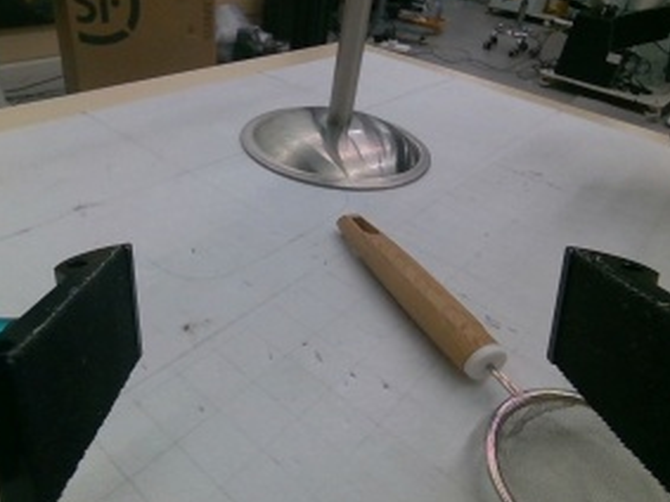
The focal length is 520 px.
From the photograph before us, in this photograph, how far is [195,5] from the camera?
179.3cm

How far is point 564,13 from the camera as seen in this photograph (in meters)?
4.712

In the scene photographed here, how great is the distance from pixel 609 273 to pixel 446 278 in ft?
0.638

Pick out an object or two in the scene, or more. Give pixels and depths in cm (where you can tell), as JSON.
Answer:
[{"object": "handle", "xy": [415, 294], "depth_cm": 24.1}, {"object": "mesh ring", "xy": [559, 460]}]

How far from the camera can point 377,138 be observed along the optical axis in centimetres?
41.0

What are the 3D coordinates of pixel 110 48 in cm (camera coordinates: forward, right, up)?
(169.6, -77.3, 69.6)

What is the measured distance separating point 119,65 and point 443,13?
3.600 metres

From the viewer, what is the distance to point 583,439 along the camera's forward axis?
209 millimetres

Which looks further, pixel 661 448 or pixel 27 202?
pixel 27 202

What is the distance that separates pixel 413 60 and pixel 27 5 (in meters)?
2.319

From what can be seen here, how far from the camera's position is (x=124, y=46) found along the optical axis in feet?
5.645

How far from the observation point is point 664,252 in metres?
0.343

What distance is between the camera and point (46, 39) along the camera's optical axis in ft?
7.626

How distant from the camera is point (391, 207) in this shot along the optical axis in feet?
1.111

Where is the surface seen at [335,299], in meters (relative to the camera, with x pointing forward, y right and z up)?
(0.255, -0.001, -0.024)

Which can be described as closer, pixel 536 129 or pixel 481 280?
pixel 481 280

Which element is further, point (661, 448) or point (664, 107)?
point (664, 107)

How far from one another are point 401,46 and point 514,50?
885 millimetres
